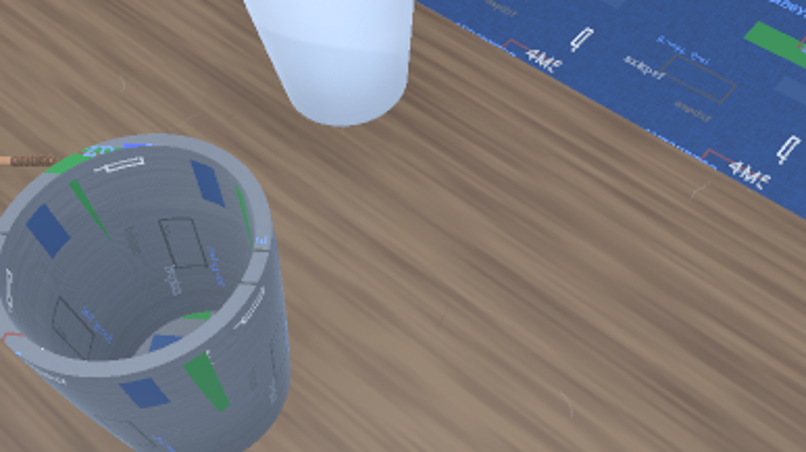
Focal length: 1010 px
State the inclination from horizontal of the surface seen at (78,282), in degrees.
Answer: 84
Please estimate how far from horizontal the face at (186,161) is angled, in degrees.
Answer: 86
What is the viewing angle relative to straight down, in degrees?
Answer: 35
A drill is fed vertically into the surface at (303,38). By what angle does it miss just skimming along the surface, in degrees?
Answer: 7
